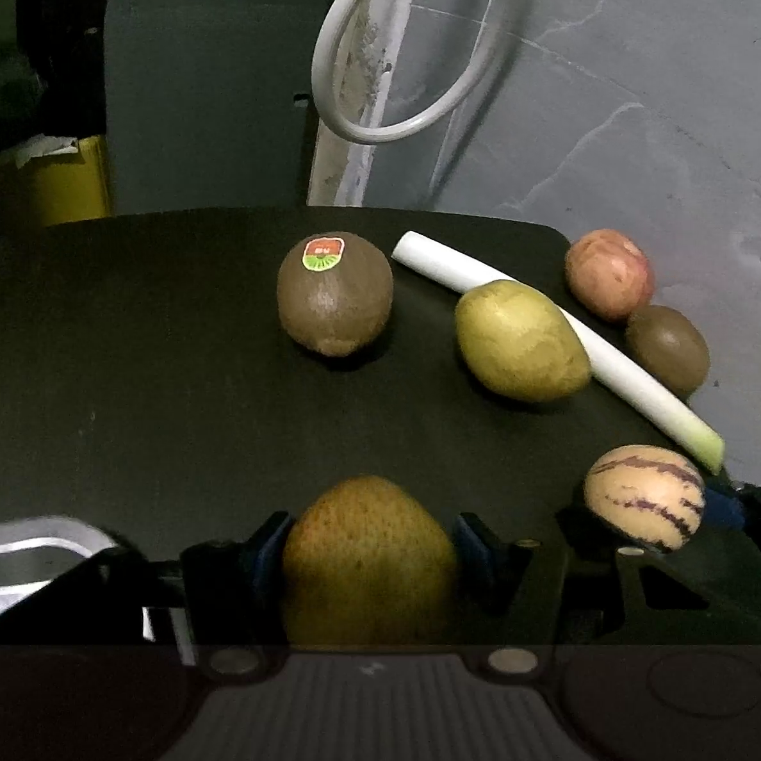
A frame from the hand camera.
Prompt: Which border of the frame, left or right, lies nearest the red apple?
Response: right

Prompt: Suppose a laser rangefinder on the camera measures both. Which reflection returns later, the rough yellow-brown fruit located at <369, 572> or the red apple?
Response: the red apple

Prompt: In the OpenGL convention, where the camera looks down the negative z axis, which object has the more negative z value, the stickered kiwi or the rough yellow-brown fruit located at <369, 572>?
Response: the stickered kiwi

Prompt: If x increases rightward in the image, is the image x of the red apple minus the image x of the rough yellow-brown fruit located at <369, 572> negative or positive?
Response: positive

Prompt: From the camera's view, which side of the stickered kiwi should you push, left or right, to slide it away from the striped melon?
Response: right

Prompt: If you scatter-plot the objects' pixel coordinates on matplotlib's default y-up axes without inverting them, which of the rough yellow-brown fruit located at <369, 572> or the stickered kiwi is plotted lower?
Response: the stickered kiwi

